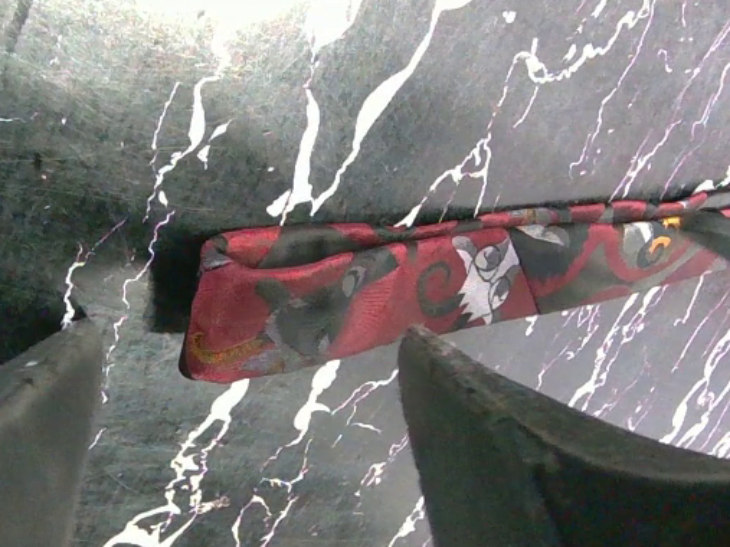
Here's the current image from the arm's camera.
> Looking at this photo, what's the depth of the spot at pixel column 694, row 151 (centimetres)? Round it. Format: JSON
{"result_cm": 28}
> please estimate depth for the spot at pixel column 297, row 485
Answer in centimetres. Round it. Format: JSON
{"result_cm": 22}
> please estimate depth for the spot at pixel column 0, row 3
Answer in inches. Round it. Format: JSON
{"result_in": 4}
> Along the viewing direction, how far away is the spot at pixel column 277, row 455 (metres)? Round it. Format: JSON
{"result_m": 0.21}
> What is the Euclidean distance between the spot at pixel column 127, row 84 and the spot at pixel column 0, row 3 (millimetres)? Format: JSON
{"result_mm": 28}
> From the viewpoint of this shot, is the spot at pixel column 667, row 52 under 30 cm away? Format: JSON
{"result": true}
